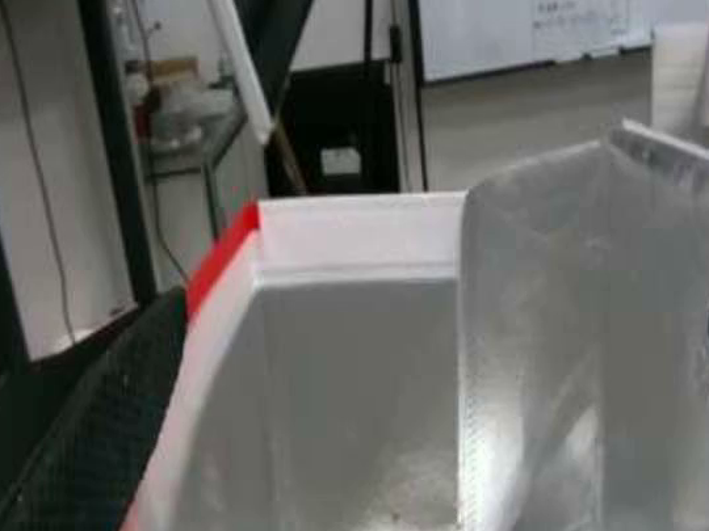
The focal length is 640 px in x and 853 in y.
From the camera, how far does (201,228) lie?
1686 millimetres

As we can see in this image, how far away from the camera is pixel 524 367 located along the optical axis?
0.32 m

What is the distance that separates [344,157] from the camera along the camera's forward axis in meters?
2.60

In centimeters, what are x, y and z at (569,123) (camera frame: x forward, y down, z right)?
(254.3, -43.2, 87.5)

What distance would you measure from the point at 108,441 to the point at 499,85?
8.330ft

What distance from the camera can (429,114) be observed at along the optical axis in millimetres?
2531

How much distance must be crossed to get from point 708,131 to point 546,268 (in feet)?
4.78

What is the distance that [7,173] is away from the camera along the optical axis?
37.28 inches

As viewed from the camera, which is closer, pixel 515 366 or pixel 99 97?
pixel 515 366

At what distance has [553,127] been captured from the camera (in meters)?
2.55

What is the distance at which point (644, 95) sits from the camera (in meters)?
2.50

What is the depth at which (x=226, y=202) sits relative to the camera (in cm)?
184.2

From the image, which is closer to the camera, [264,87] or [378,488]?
[378,488]

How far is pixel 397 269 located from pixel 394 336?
27mm

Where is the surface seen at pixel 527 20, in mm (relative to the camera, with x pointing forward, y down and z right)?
(2232, -653, 614)

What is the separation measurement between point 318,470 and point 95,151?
3.389 ft

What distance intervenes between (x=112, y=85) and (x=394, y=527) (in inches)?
41.10

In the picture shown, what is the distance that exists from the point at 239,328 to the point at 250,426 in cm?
3.5

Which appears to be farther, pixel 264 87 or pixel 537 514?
pixel 264 87

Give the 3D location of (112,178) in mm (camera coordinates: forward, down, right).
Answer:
(1234, -122, -458)

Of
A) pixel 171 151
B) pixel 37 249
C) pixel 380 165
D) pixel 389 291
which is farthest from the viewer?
pixel 380 165

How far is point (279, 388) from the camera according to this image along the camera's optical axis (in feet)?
1.03

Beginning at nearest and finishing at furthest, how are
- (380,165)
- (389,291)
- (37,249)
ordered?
(389,291) < (37,249) < (380,165)
